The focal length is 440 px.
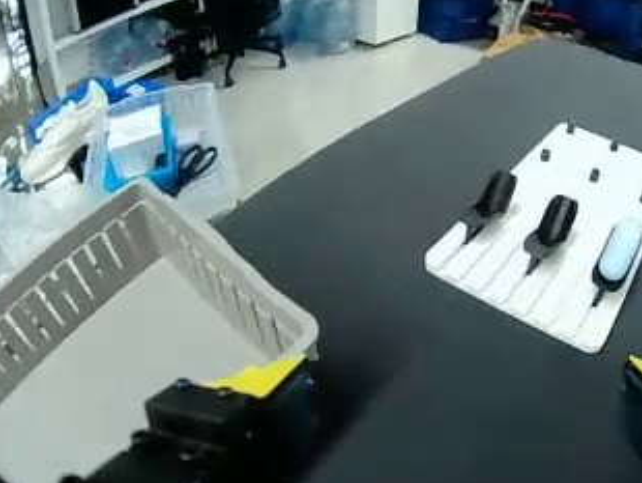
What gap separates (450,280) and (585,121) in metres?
0.348

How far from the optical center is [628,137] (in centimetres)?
44.9

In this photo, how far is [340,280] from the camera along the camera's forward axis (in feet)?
1.184

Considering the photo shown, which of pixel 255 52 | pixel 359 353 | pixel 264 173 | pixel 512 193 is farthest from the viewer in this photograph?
pixel 255 52

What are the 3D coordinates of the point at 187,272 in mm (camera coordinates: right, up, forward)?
(-118, -28, 369)

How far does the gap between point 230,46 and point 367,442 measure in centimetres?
299.2

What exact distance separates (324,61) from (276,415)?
2903 mm

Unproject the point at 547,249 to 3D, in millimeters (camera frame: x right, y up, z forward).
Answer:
(171, -8, 301)

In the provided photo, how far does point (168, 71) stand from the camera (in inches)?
117.42

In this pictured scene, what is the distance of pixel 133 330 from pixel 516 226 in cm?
35.2

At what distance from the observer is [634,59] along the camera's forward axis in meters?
2.182

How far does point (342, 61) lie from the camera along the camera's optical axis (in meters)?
2.699

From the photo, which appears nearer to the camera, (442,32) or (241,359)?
(241,359)

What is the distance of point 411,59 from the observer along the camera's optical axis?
2617 mm

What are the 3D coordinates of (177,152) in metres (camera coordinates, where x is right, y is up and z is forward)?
(-0.259, 0.143, 0.726)

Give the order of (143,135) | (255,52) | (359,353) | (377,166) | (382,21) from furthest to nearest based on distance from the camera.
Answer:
(255,52)
(382,21)
(143,135)
(377,166)
(359,353)

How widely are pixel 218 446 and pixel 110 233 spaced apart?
337 mm

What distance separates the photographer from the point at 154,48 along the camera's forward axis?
107.55 inches

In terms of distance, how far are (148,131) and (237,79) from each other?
2.191 metres

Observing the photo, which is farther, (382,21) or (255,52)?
(255,52)

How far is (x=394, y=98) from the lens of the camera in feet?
7.321

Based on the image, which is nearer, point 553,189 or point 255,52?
point 553,189

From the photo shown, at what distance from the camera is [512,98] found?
0.551 m
